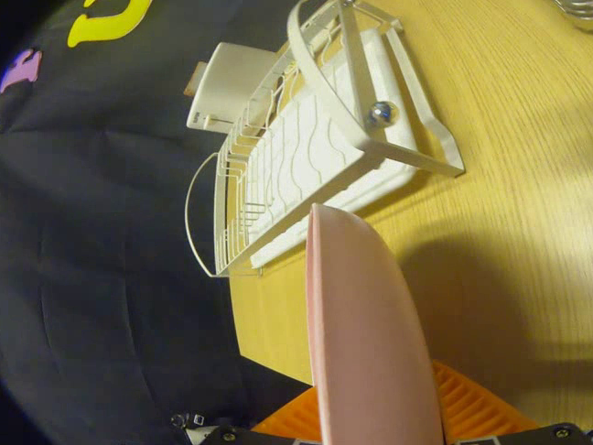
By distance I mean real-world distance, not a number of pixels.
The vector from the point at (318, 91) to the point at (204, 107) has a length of 16 inches.
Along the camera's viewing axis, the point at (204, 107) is 19 inches out.
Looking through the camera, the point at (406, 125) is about 8 inches away.
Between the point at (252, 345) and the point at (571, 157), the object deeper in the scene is the point at (252, 345).
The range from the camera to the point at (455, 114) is 7 inches.
